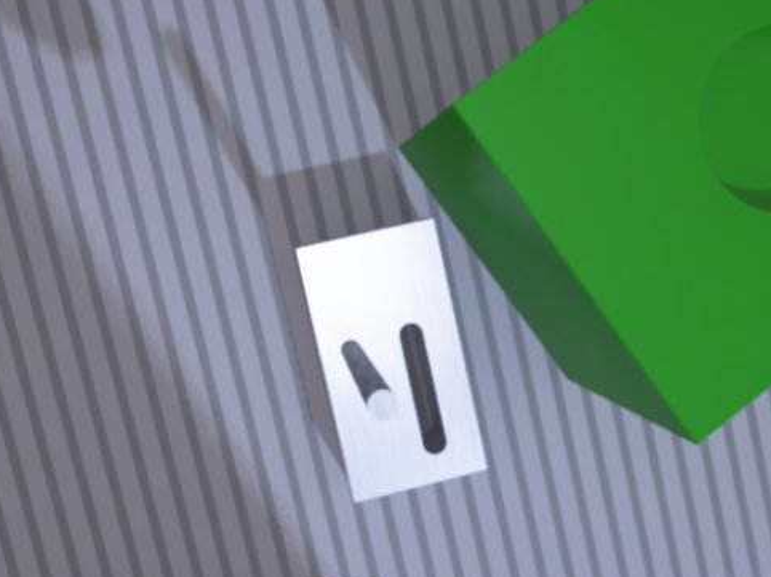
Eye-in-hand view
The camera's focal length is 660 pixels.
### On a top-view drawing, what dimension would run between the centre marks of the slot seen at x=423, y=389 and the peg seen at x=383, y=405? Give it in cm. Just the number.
2.6

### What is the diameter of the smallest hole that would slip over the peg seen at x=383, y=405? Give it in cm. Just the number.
0.7

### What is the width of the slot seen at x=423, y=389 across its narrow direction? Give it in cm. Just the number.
0.8

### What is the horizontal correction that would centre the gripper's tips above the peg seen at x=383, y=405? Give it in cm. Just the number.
2.9

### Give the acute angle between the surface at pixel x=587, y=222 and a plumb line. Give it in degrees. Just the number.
90

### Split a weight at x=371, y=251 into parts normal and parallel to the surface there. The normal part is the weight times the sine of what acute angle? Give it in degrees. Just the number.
90

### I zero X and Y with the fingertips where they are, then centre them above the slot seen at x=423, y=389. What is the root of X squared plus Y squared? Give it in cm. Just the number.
3.6

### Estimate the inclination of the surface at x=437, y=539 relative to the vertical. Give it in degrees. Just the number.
90

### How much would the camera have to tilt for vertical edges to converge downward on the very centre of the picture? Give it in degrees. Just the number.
10

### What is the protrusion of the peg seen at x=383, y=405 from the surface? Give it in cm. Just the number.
6.8

